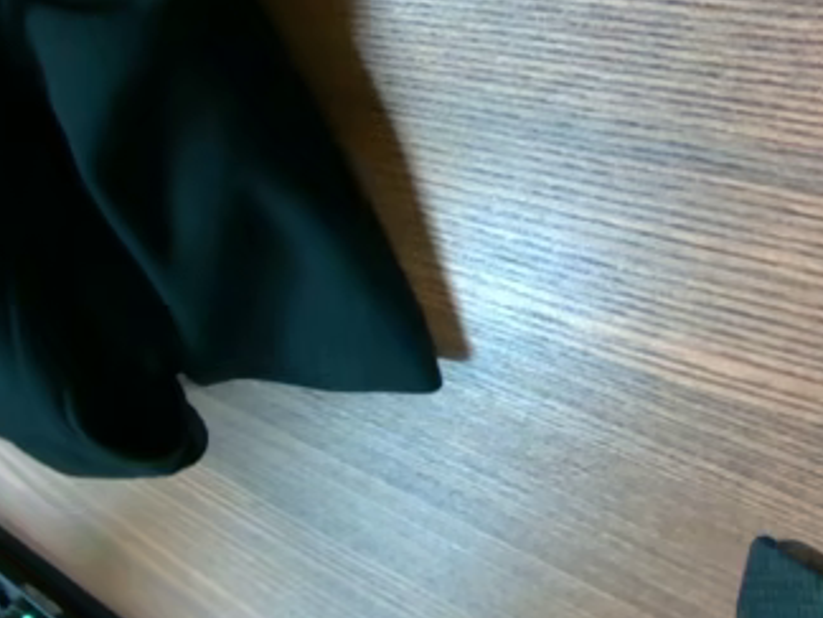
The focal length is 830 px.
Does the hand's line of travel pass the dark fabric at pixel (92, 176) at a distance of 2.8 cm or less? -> No
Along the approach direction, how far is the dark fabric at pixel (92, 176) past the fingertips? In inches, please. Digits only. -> 4.2
